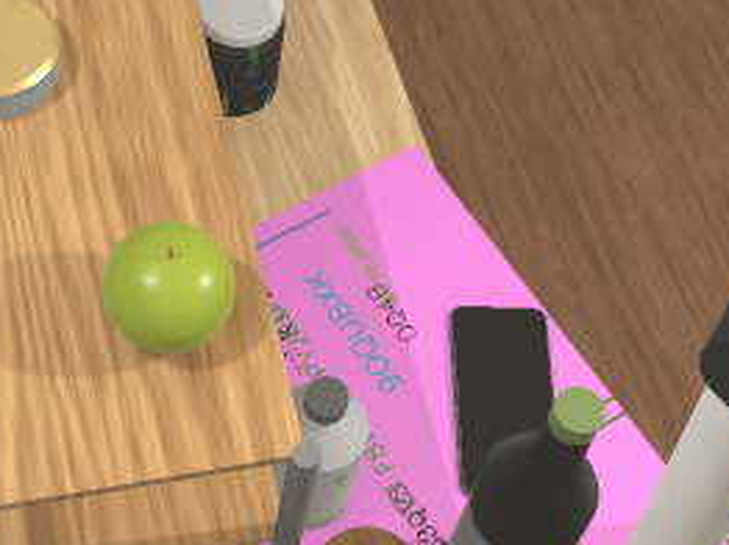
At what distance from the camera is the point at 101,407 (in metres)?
1.056

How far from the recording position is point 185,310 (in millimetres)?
1026

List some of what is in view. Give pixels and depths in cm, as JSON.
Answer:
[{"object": "phone", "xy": [496, 379], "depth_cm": 139.4}, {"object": "jar", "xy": [243, 37], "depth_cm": 140.0}]

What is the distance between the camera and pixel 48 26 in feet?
3.752

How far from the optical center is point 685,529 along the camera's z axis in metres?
0.863

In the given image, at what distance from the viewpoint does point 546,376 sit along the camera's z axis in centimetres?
140.0

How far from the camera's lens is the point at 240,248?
44.11 inches
